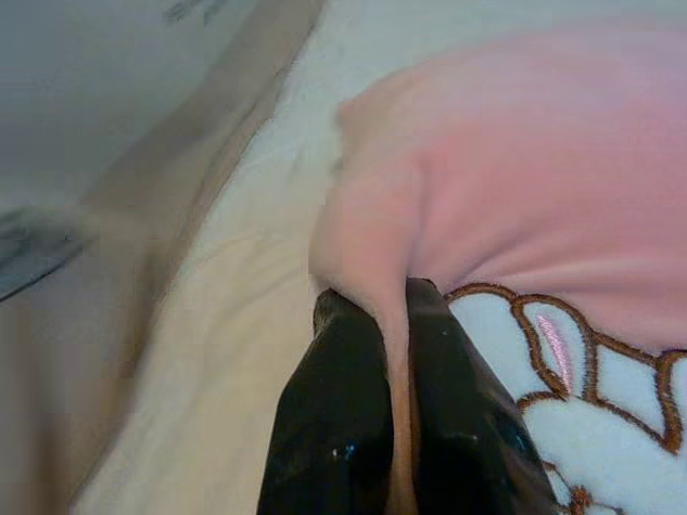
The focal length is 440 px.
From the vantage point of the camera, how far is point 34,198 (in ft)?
0.66

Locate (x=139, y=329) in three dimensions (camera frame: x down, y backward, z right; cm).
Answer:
(4.2, -26.1, -12.0)

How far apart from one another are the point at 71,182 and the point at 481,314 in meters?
0.21

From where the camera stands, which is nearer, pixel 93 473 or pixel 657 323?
pixel 657 323

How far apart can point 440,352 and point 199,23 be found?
0.36m

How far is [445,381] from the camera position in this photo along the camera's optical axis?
6.4cm

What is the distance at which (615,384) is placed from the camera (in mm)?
99

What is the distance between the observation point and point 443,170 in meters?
0.12

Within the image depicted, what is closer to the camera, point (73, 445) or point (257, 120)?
point (73, 445)

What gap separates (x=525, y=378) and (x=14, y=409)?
0.21 meters

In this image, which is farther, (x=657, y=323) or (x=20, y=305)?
(x=20, y=305)

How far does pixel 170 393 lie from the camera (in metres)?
0.24

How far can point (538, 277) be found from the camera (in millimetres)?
112

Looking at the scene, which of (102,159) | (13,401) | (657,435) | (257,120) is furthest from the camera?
(257,120)

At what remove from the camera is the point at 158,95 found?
0.29 metres

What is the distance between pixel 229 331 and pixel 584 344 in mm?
211

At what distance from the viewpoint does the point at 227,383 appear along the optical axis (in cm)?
24.6

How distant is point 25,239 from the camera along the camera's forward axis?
19.5cm

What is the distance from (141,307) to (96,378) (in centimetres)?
5.0

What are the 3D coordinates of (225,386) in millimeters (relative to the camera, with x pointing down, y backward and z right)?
(72, -245, -65)

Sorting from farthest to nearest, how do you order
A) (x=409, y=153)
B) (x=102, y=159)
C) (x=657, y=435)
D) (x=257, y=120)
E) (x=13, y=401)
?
(x=257, y=120) → (x=102, y=159) → (x=13, y=401) → (x=409, y=153) → (x=657, y=435)

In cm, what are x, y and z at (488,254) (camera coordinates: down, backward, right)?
(-0.1, -11.4, 3.8)

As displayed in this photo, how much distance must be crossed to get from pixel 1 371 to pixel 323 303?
0.581ft
